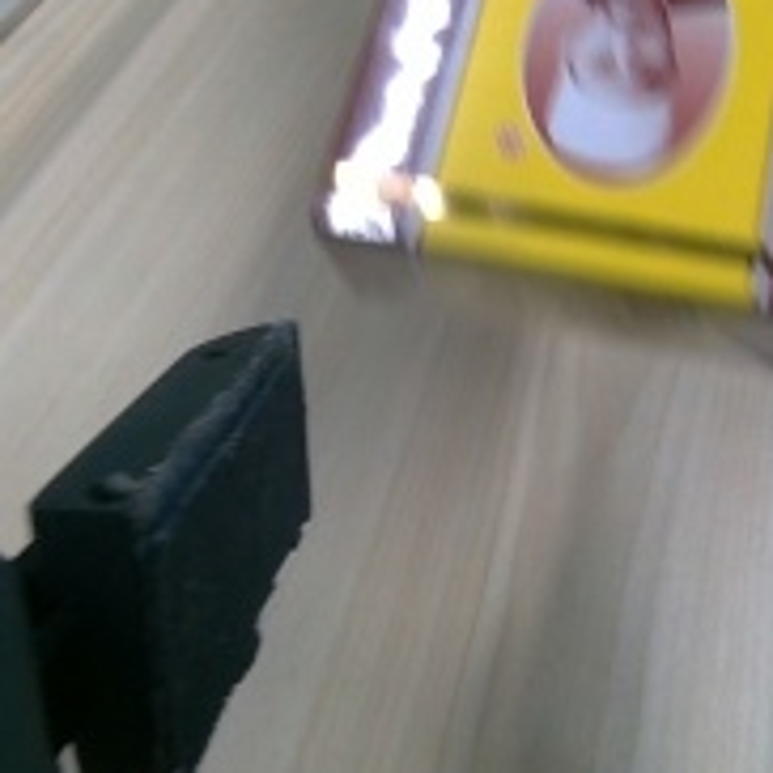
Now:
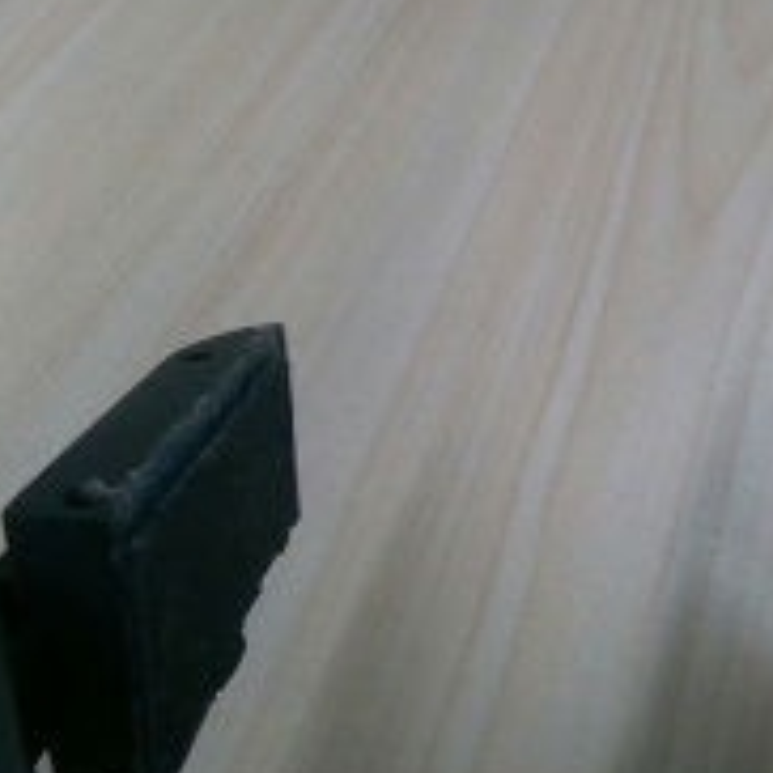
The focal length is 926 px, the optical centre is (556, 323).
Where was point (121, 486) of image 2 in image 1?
on the gripper
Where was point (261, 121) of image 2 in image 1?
hidden
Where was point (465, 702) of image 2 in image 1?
out of view
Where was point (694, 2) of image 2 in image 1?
hidden
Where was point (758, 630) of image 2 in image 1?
out of view
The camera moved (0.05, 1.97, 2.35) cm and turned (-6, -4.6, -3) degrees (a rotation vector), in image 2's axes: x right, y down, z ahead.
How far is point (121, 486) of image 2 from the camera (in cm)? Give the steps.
Match in image 1: it moves with the camera, so can't triangulate
Depth by eye ~ 6.5 cm
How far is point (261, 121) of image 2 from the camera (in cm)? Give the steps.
Match in image 1: hidden, so can't triangulate
Depth by eye ~ 16.3 cm
